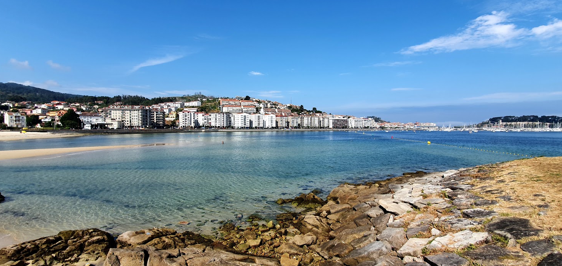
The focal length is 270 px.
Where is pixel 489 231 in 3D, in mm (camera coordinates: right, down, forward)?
(3919, 1847, 5153)

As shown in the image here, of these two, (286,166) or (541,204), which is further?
(286,166)

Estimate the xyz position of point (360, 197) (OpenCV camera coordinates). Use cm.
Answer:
(327, 267, 1122)

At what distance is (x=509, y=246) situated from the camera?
4.33 metres

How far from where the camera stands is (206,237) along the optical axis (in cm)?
822

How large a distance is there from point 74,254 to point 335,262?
20.8 feet

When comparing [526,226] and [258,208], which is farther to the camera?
[258,208]

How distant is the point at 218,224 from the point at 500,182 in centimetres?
933

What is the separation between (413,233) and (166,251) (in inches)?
216

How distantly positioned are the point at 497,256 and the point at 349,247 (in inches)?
119

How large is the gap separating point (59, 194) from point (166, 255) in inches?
431

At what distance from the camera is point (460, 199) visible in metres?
7.72

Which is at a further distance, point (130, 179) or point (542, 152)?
point (542, 152)

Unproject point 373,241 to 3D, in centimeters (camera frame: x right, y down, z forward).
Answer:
(214, 252, 635)

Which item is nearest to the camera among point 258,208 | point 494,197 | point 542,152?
point 494,197

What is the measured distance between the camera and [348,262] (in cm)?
569

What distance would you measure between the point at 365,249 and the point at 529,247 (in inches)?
107

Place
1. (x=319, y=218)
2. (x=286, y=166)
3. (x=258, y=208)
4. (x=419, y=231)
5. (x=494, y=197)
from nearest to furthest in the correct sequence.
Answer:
(x=419, y=231) → (x=494, y=197) → (x=319, y=218) → (x=258, y=208) → (x=286, y=166)

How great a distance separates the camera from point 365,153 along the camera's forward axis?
3373 cm

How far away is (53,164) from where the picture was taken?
901 inches

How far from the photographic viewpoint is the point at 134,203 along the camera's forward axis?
11.7 meters

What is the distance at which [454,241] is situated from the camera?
4.93 m

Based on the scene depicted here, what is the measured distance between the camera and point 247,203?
11.8 m
